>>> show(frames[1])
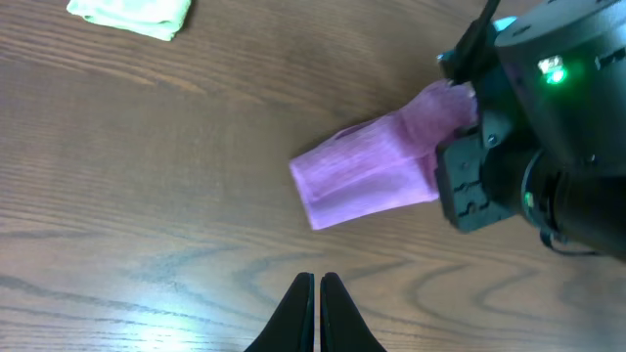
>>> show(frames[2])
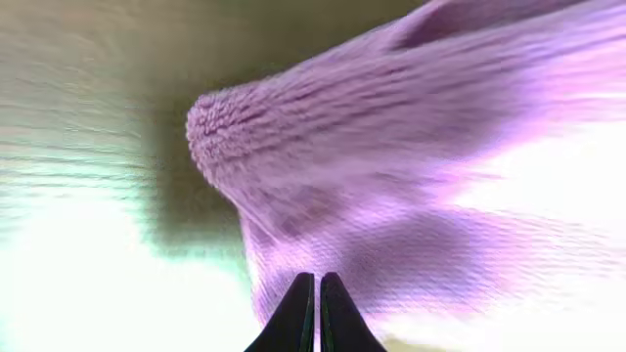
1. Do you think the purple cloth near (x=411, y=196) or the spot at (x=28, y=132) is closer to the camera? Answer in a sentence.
Depth-wise, of the purple cloth near (x=411, y=196) and the spot at (x=28, y=132), the nearer is the spot at (x=28, y=132).
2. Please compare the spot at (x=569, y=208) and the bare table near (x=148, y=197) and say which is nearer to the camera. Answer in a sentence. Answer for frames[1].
Between the spot at (x=569, y=208) and the bare table near (x=148, y=197), the one more in the foreground is the spot at (x=569, y=208).
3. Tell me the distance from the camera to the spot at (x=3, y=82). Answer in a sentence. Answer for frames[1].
The distance from the camera to the spot at (x=3, y=82) is 35.2 centimeters.
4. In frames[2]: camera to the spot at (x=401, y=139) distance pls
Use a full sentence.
The camera's distance to the spot at (x=401, y=139) comes out to 10.9 centimeters.
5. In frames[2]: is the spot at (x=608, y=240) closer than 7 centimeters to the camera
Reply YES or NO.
NO
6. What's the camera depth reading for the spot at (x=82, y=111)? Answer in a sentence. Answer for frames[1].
The spot at (x=82, y=111) appears at a camera distance of 36.3 centimeters.
